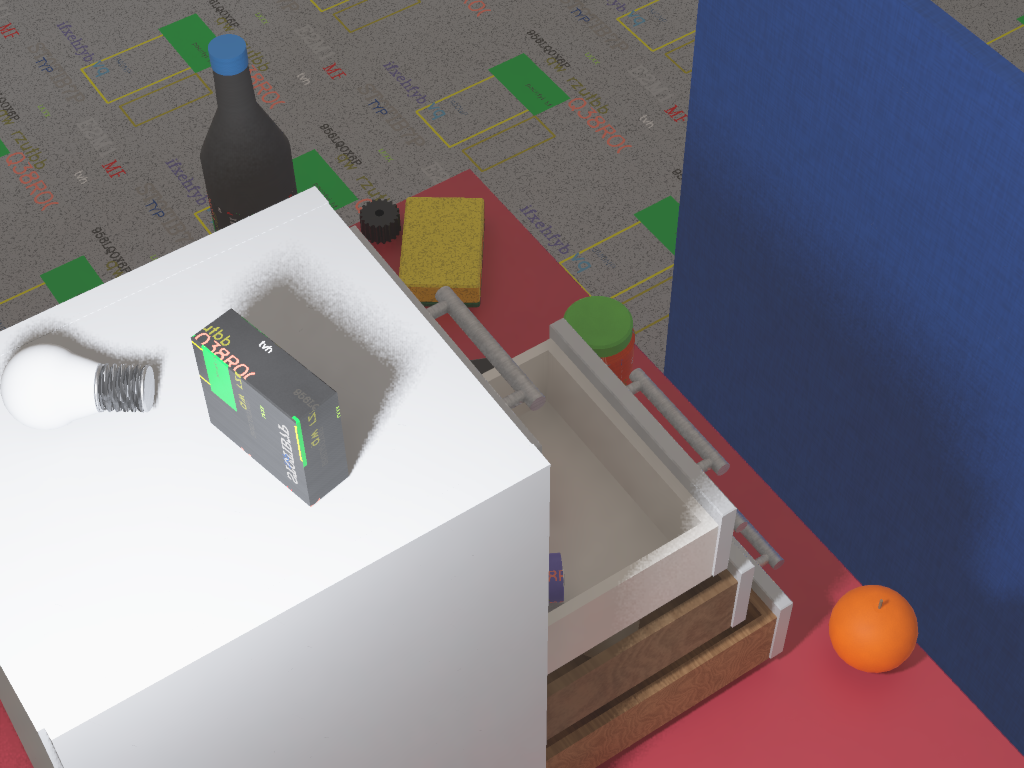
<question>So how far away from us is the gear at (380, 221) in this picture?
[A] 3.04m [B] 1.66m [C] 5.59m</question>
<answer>B</answer>
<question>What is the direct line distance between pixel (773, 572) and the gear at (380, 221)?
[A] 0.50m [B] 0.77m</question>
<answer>A</answer>
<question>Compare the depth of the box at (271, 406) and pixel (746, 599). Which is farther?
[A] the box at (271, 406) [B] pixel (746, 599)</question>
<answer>B</answer>
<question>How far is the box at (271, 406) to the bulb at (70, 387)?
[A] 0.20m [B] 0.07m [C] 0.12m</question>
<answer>C</answer>
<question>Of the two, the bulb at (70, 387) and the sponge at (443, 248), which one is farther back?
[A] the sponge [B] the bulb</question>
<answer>A</answer>
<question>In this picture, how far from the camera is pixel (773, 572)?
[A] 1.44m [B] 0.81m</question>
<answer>A</answer>
